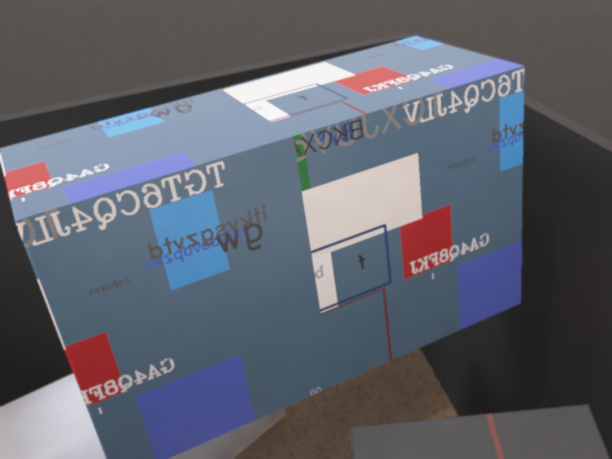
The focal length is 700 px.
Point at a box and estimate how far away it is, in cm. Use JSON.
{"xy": [273, 235], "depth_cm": 21.5}
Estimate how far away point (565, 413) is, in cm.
23.1
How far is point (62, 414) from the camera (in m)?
0.27
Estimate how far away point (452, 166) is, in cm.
23.5
